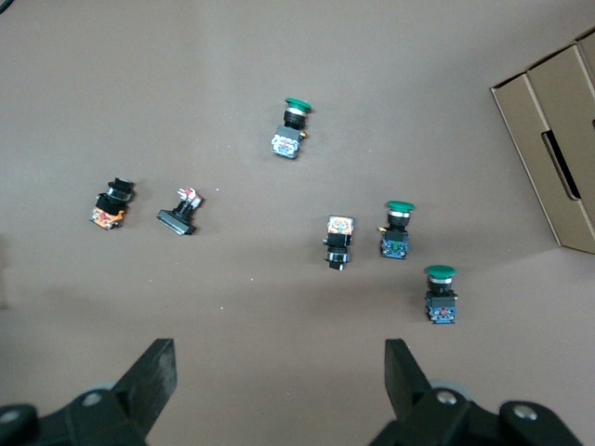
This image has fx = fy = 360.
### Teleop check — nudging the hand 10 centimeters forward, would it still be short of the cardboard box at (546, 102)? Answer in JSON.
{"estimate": true}

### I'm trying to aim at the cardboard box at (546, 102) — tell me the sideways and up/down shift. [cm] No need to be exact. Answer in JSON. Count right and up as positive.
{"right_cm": 28, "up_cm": 17}

